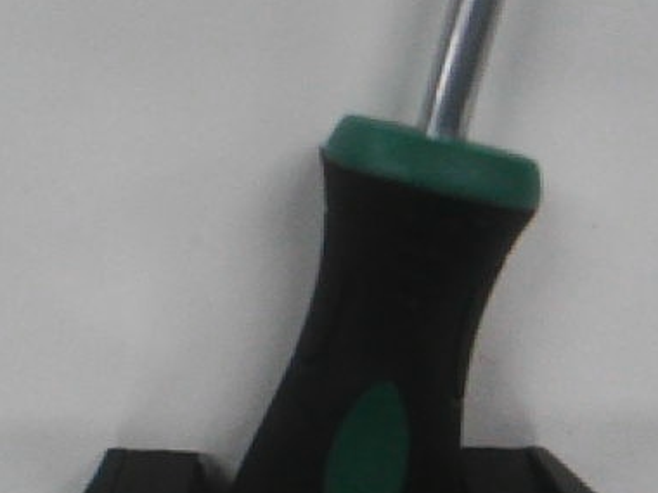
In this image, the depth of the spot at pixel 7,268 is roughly 12 centimetres.
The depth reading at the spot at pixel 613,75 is 12 centimetres.
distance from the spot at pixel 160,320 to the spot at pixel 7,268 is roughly 2 centimetres
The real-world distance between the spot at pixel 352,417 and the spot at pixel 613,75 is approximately 6 centimetres.
